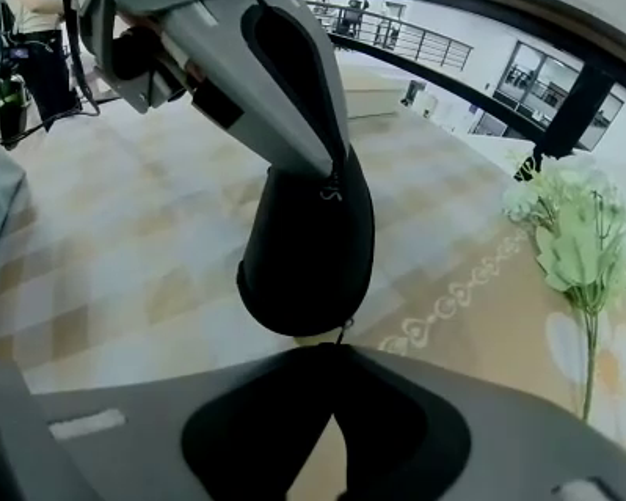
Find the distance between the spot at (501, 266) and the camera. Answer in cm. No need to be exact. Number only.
17
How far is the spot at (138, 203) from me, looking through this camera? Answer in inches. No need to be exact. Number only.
7
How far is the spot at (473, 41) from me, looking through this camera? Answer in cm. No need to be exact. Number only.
350
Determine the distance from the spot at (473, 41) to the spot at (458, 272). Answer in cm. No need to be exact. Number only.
679
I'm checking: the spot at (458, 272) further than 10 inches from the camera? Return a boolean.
False
